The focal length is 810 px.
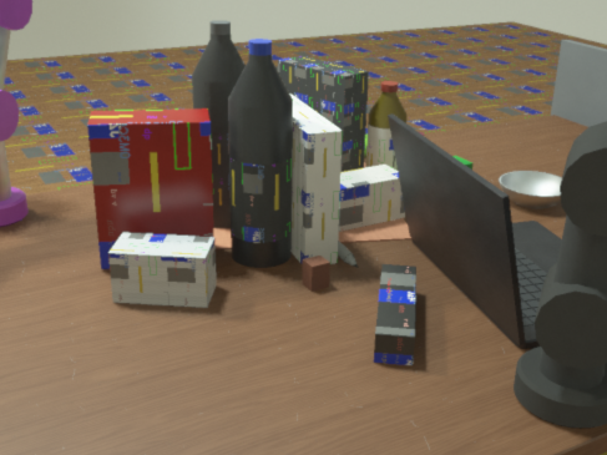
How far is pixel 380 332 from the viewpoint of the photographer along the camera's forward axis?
927mm

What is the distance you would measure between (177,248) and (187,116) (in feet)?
0.610

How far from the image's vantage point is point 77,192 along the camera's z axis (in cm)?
141.4

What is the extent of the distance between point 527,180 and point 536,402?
2.244 feet

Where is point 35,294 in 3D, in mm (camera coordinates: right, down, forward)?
(-352, 89, 1078)

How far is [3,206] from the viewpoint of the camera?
1.264 m

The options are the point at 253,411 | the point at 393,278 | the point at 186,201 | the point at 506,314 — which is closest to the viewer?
the point at 253,411

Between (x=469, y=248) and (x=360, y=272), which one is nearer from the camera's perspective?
(x=469, y=248)

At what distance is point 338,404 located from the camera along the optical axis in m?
0.866

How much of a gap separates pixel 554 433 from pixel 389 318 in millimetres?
229

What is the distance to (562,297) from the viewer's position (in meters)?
0.788

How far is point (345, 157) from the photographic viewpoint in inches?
56.08

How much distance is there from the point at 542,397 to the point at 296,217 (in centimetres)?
46.0

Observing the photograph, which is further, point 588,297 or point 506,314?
point 506,314

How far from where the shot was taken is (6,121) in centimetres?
124.1

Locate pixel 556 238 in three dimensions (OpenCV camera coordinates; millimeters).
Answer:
(391, 17, 1242)

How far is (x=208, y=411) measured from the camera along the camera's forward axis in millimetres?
851
